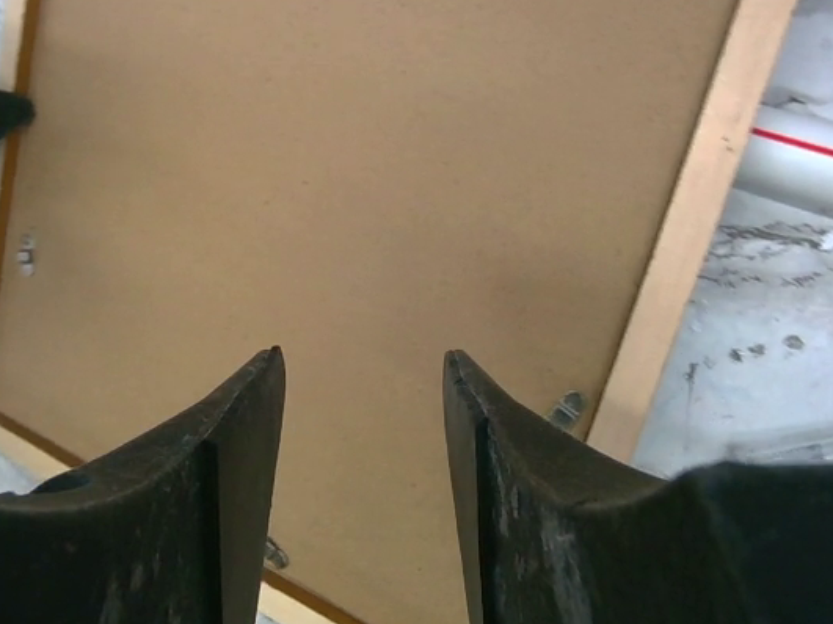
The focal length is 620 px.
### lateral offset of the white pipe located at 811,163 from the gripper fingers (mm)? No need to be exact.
Around 142 mm to the right.

